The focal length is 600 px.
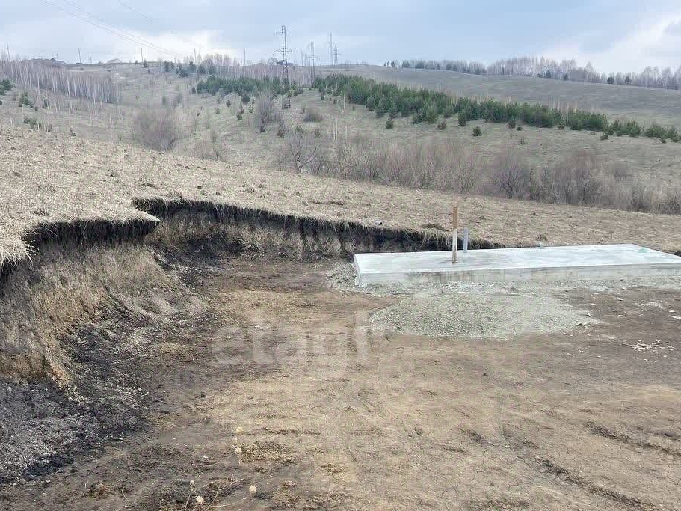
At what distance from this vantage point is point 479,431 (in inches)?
243

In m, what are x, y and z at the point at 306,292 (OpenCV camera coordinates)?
(-0.70, 0.75, 12.10)

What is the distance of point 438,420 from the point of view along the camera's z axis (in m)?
6.38

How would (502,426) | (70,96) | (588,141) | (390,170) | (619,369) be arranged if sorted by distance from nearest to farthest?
(502,426)
(619,369)
(390,170)
(588,141)
(70,96)

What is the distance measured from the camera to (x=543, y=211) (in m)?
21.4

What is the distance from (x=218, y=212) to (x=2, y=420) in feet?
32.5

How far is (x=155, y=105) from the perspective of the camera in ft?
222

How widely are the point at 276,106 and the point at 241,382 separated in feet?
143

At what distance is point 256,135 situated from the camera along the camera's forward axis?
42.8m

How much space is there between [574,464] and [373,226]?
35.5 feet

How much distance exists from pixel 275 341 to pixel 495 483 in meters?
4.43

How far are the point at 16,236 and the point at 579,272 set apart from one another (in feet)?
33.5

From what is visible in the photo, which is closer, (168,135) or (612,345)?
(612,345)

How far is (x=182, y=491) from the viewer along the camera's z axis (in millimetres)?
4763

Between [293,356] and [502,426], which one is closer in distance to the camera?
[502,426]

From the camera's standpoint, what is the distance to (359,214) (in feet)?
56.3

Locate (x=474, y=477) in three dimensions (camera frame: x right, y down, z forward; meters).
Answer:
(1.14, 1.90, 5.28)

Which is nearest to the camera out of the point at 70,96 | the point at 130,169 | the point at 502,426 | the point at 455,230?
the point at 502,426

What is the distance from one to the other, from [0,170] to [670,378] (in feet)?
38.7

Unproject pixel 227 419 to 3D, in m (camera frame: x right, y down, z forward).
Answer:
(-1.18, 1.71, 6.20)

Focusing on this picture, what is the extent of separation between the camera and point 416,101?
144ft

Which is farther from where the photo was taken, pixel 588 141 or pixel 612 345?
pixel 588 141

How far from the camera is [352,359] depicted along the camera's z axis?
8221 millimetres
